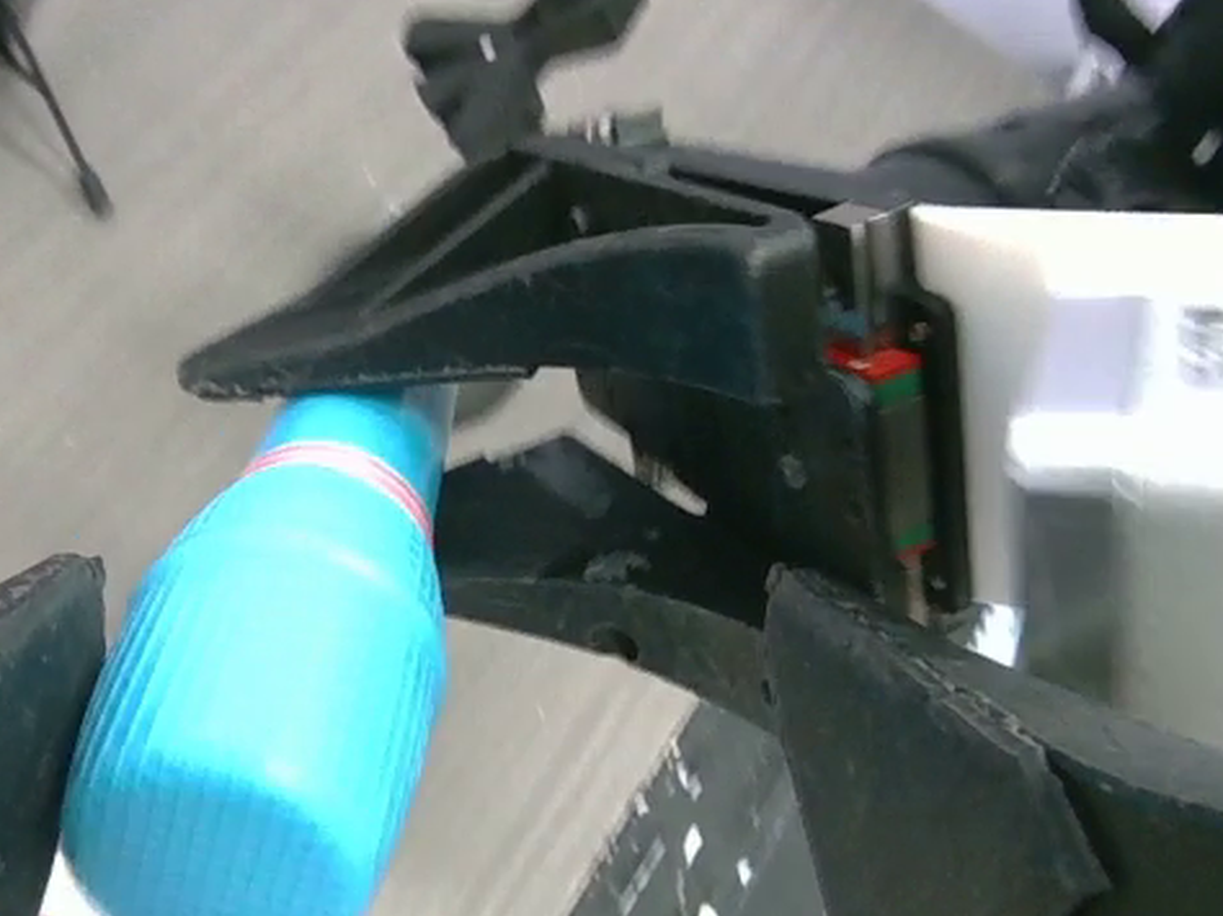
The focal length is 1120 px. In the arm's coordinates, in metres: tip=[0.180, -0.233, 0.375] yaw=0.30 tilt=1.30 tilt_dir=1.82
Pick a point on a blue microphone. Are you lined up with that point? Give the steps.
Blue microphone: pixel (264, 705)
Where the gripper would land if lowered vertically: (431, 577)
Offset right in the picture ≈ -0.022 m
Offset up in the picture ≈ -0.021 m
Picture right, in the arm's axes = (cos(yaw), sin(yaw)) = (cos(0.30), sin(0.30)) = (0.955, 0.296)
Picture up, in the arm's axes = (-sin(yaw), cos(yaw)) = (-0.296, 0.955)
Move = offset right × picture right + offset up × picture up = -0.022 × (0.955, 0.296) + (-0.021) × (-0.296, 0.955) = (-0.015, -0.027) m
Goal = tip + move = (0.180, -0.233) + (-0.015, -0.027) = (0.165, -0.260) m
Distance to move = √((-0.015)² + (-0.027)²) = 0.031 m
Lined up (within 0.02 m)? 0.031 ≥ 0.02, so no
